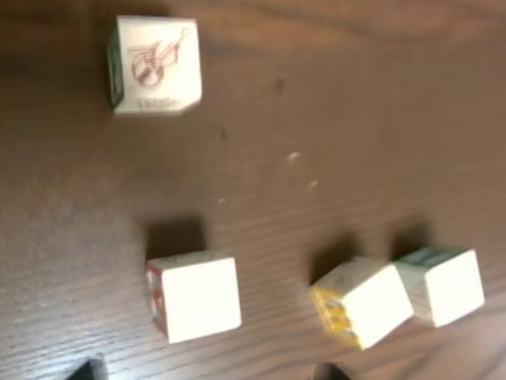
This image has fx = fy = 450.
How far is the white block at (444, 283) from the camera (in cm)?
23.7
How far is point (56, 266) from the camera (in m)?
0.19
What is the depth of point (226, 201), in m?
0.21
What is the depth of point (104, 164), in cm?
19.3
